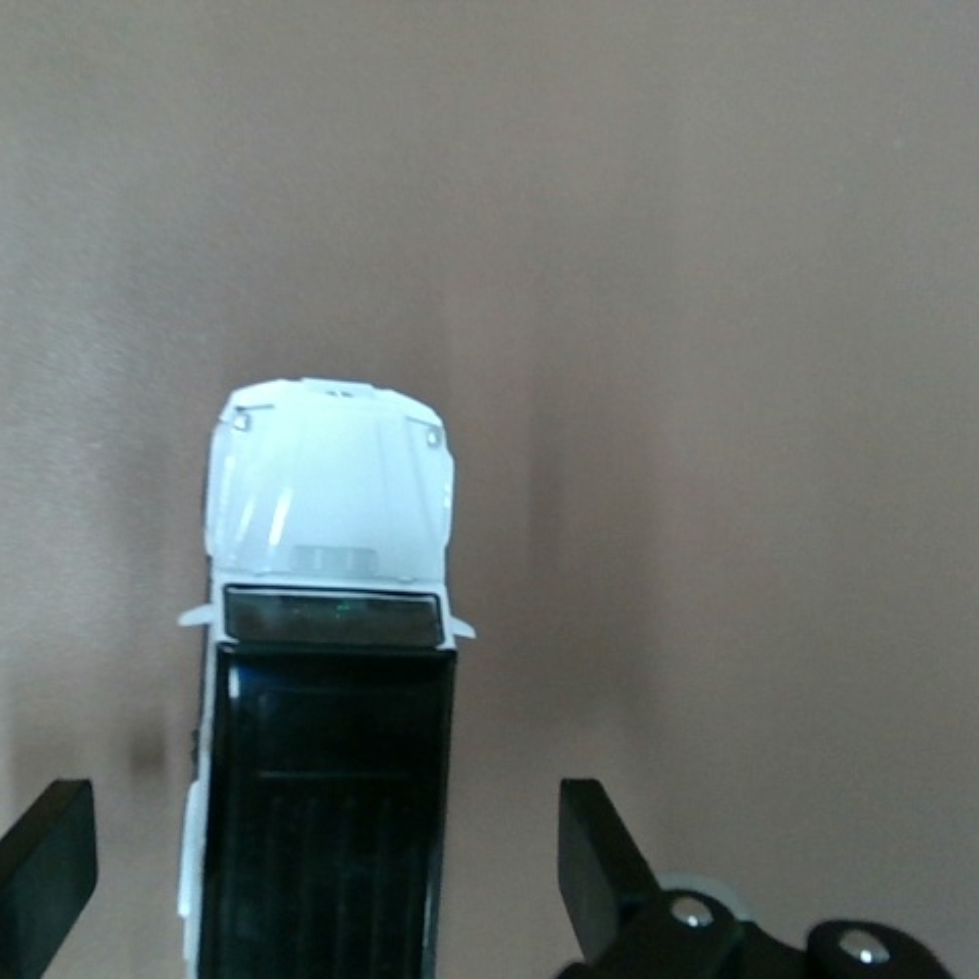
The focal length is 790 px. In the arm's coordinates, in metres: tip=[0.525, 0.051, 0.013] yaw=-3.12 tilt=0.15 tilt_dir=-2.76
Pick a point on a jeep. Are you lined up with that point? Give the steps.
Jeep: at (325, 674)
Where the gripper would land: (327, 797)
Gap right in the picture ~ -0.001 m
Gap up in the picture ~ 0.032 m
Picture right, in the arm's axes = (cos(yaw), sin(yaw)) = (cos(-3.12), sin(-3.12)) = (-1.000, -0.022)
Picture up, in the arm's axes = (-sin(yaw), cos(yaw)) = (0.022, -1.000)
Move = gap right * picture right + gap up * picture up = -0.001 * (-1.000, -0.022) + 0.032 * (0.022, -1.000) = (0.002, -0.032) m
New position = tip + move = (0.525, 0.051) + (0.002, -0.032) = (0.527, 0.019) m
Length of the move = sqrt(0.002**2 + (-0.032)**2) = 0.032 m
Lined up (within 0.02 m)? 0.032 >= 0.02, so no
